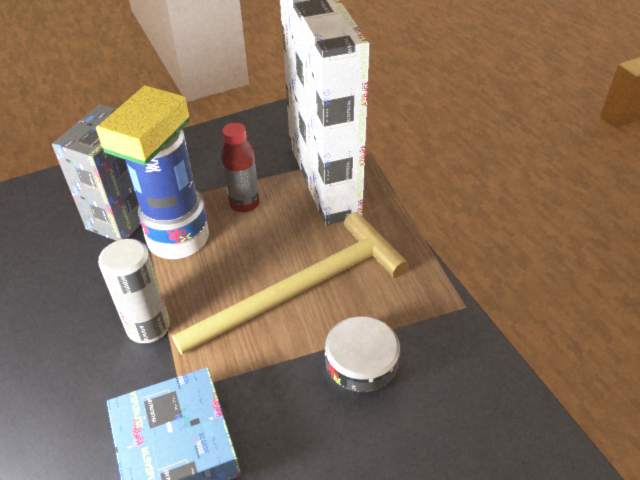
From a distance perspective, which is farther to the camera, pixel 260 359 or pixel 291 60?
pixel 291 60

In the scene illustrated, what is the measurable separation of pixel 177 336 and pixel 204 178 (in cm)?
30.8

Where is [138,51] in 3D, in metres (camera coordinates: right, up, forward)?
(-0.729, 0.757, 2.607)

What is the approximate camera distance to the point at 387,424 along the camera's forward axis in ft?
2.31

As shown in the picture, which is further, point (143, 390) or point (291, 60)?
point (291, 60)

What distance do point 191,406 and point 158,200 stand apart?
0.26 metres

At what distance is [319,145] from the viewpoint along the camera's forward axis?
0.83 metres

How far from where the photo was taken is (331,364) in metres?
0.72

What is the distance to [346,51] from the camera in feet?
2.37

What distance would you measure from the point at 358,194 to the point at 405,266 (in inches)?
4.82

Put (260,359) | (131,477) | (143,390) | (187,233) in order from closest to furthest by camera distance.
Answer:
(131,477), (143,390), (260,359), (187,233)

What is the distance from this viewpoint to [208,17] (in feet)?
7.14

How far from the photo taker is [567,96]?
2342 millimetres

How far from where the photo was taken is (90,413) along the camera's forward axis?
72.1 centimetres

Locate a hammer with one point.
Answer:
(298, 283)

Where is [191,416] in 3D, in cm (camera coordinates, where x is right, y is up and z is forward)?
(-13.3, -18.2, 67.0)

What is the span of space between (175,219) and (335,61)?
0.930 feet

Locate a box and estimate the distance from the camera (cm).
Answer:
(98, 179), 81.4 cm

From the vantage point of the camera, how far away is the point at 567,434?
0.69 meters
